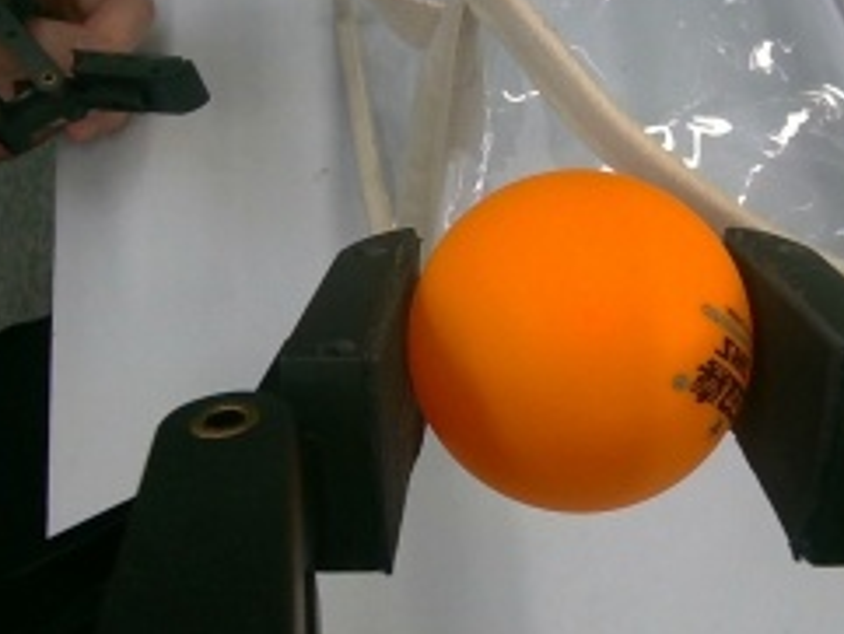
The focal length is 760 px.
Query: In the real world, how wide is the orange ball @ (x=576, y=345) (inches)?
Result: 1.7 in
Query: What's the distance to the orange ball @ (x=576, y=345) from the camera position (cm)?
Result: 8.6 cm
